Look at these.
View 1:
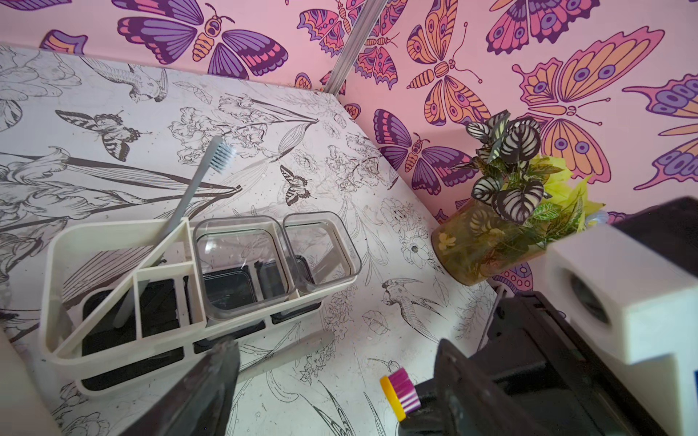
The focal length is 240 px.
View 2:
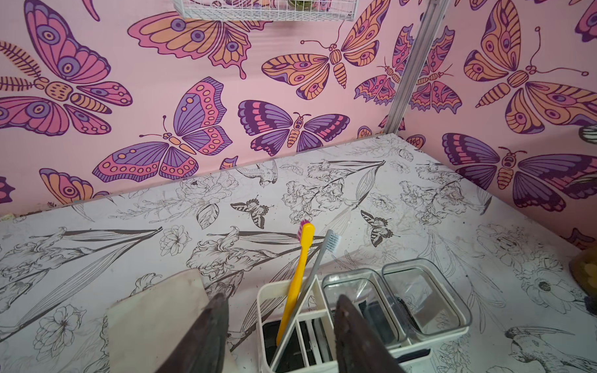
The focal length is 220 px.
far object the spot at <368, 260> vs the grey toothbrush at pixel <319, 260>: the spot at <368, 260>
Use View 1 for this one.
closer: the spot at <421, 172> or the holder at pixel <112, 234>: the holder at pixel <112, 234>
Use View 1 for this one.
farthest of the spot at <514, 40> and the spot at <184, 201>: the spot at <514, 40>
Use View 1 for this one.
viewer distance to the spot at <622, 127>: 44.2 centimeters
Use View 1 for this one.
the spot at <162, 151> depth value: 35.0 centimeters
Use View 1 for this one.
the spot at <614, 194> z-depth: 46.7 centimeters
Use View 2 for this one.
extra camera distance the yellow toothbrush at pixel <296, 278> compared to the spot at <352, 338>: 16.9 centimeters
